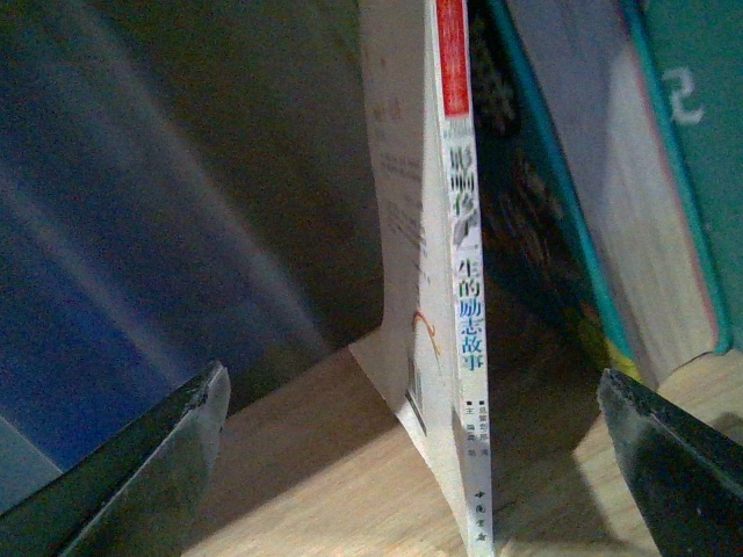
side offset the thicker teal book at pixel column 668, row 174 ... right by 91 millimetres
side offset the shelf board at pixel column 303, row 476 ... left by 48 millimetres
side offset the thin whitish paperback at pixel column 464, row 302 ... right by 16 millimetres
tool tip to the thicker teal book at pixel column 668, row 174 along axis ... 74 millimetres
axial distance tip to the thin whitish paperback at pixel column 464, row 302 ... 26 millimetres
